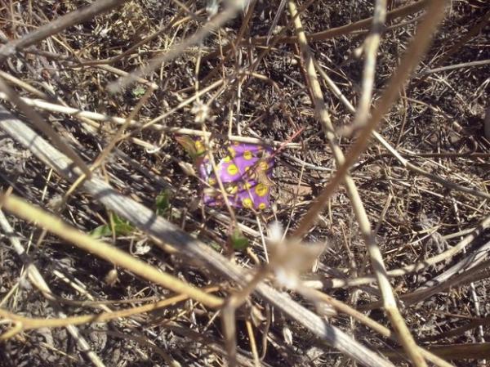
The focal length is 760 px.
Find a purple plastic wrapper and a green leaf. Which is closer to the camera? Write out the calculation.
Purple plastic wrapper: pixel (239, 176), depth: about 79.4 cm
Green leaf: pixel (118, 228), depth: about 69.0 cm
Depths: 69.0 < 79.4
Closer: green leaf
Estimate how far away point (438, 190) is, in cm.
89.4
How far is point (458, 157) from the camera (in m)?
0.889
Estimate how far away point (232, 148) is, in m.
0.810
